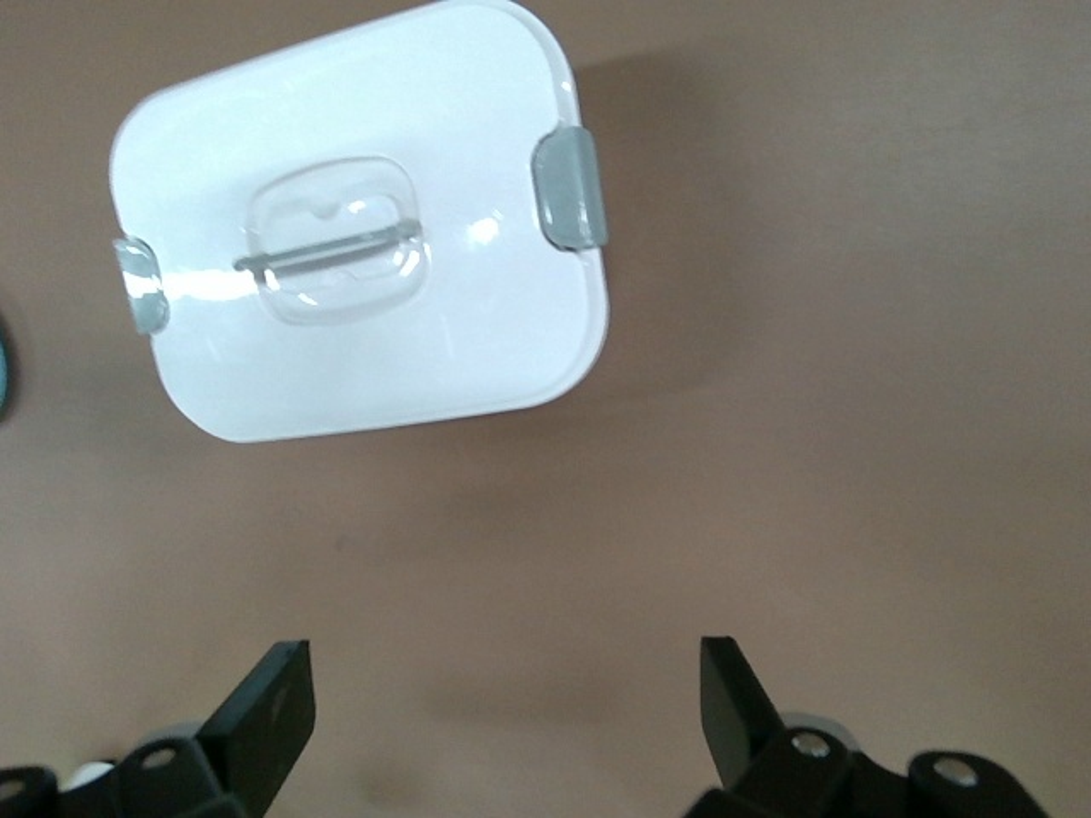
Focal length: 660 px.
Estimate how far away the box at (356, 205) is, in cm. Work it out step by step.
Actual size ≈ 24.1 cm
Edges: (331, 35), (389, 426)
Size in the image = √((389 - 331)² + (426 - 35)²) = 395 px
Depth = focal length × actual size / size in the image = 660 × 24.1 / 395 = 40.3 cm
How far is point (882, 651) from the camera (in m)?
0.53
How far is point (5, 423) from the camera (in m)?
0.73
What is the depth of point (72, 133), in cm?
62.8
